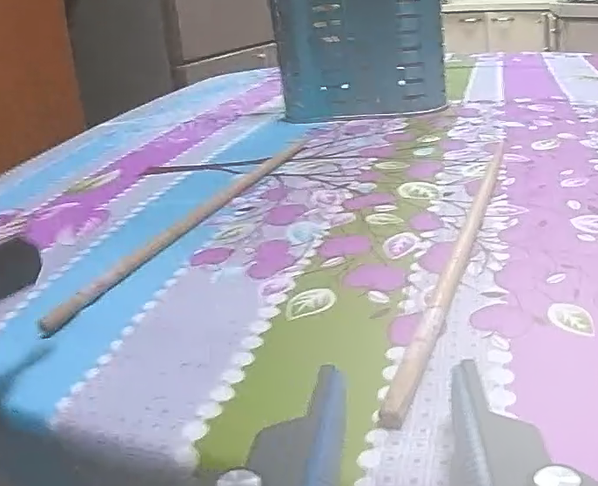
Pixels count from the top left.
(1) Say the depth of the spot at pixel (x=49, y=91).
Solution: 102.7cm
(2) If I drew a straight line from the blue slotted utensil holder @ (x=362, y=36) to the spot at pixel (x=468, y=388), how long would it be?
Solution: 35.6cm
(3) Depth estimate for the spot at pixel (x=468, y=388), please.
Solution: 10.6cm
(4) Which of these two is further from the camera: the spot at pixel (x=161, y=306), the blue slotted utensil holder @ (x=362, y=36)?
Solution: the blue slotted utensil holder @ (x=362, y=36)
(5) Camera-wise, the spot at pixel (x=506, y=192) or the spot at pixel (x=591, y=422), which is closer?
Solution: the spot at pixel (x=591, y=422)
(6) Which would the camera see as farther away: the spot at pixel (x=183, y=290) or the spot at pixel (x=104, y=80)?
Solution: the spot at pixel (x=104, y=80)
